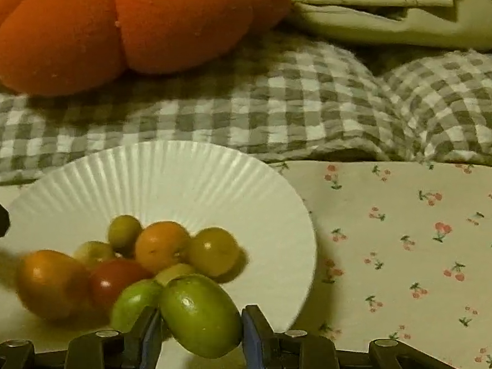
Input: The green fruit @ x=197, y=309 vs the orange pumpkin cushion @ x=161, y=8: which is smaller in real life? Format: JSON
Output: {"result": "green fruit"}
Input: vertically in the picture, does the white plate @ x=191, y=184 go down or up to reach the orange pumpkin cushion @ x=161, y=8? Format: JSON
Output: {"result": "up"}
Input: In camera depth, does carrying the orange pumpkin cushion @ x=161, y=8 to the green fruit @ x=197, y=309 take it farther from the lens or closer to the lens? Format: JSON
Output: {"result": "closer"}
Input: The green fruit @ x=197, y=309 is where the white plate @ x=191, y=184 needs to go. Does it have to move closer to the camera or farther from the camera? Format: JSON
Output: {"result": "closer"}
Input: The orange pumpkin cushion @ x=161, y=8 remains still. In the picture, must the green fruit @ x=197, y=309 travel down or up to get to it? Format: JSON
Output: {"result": "up"}
